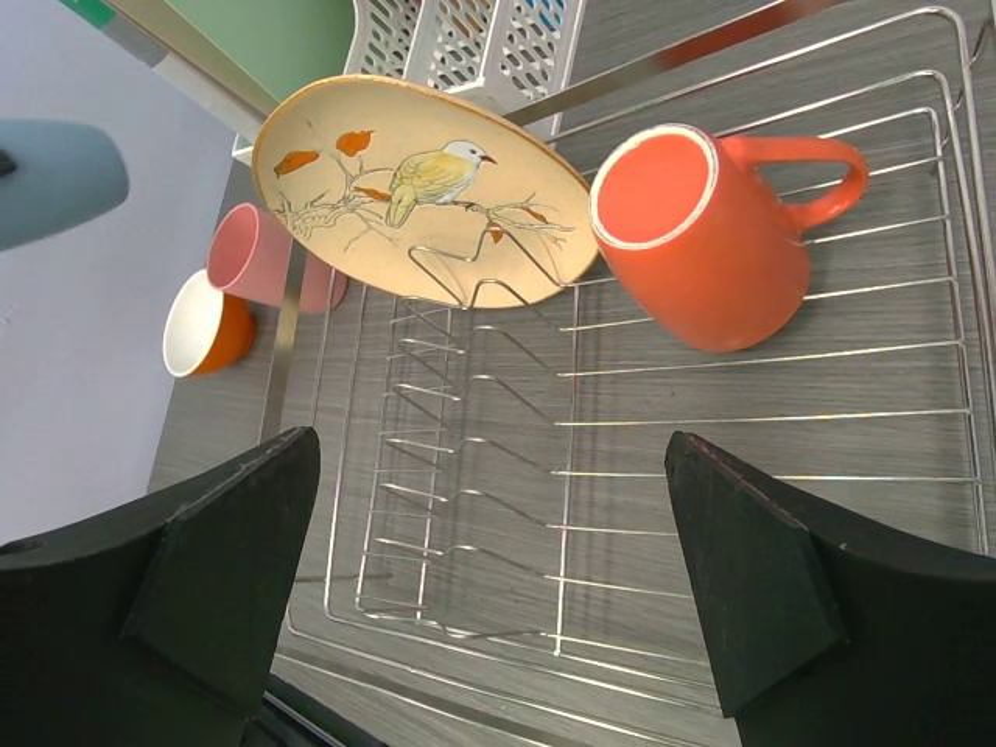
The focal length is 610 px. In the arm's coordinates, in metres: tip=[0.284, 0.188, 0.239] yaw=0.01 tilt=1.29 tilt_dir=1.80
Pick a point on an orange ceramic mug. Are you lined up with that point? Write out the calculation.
Orange ceramic mug: pixel (696, 237)
Going straight down, the gripper lands at: (754, 522)
Offset right in the picture ≈ 0.027 m, ignoring height (the point only appears left of the landing spot because of the viewpoint)
Offset up in the picture ≈ 0.096 m
Picture right, in the arm's axes = (cos(yaw), sin(yaw)) = (cos(0.01), sin(0.01)) = (1.000, 0.010)
Picture up, in the arm's axes = (-sin(yaw), cos(yaw)) = (-0.010, 1.000)
Move = offset right × picture right + offset up × picture up = 0.027 × (1.000, 0.010) + 0.096 × (-0.010, 1.000) = (0.026, 0.096) m
New position = tip + move = (0.284, 0.188) + (0.026, 0.096) = (0.310, 0.284) m
Distance to move = √(0.026² + 0.096²) = 0.099 m
Lined up (within 0.02 m)? 0.099 ≥ 0.02, so no
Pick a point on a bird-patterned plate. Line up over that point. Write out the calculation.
Bird-patterned plate: pixel (424, 195)
Going straight down, the gripper lands at: (754, 522)
Offset right in the picture ≈ -0.126 m
Offset up in the picture ≈ 0.184 m
Picture right, in the arm's axes = (cos(yaw), sin(yaw)) = (cos(0.01), sin(0.01)) = (1.000, 0.010)
Picture up, in the arm's axes = (-sin(yaw), cos(yaw)) = (-0.010, 1.000)
Move = offset right × picture right + offset up × picture up = -0.126 × (1.000, 0.010) + 0.184 × (-0.010, 1.000) = (-0.128, 0.183) m
New position = tip + move = (0.284, 0.188) + (-0.128, 0.183) = (0.156, 0.371) m
Distance to move = √((-0.128)² + 0.183²) = 0.223 m
Lined up to begin with (within 0.02 m)? 0.223 ≥ 0.02, so no
